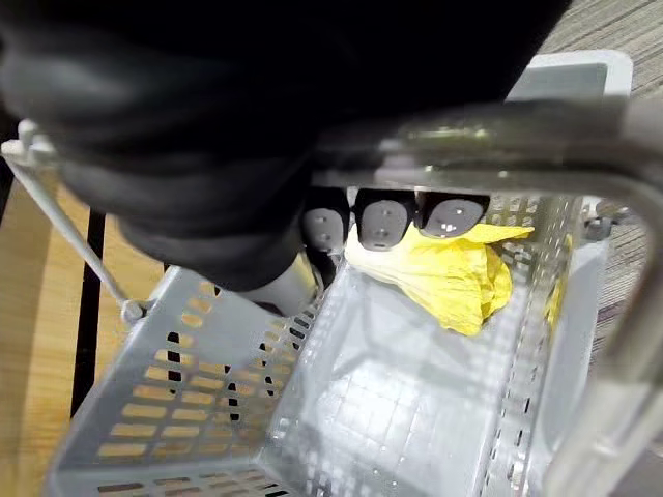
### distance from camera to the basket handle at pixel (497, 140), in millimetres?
around 49 mm

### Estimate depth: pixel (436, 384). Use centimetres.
around 30.0 cm

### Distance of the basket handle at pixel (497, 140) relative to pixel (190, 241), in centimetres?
around 5.9 cm

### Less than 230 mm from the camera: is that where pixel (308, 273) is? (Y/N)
Y

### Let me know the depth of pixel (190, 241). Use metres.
around 0.064 m

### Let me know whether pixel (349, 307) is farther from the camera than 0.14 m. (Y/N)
Y

